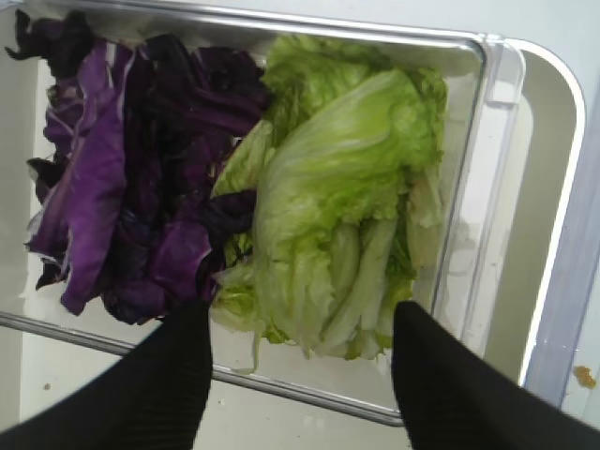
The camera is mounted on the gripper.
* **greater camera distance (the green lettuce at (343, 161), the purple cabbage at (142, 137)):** purple cabbage
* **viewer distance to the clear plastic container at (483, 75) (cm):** 14.7
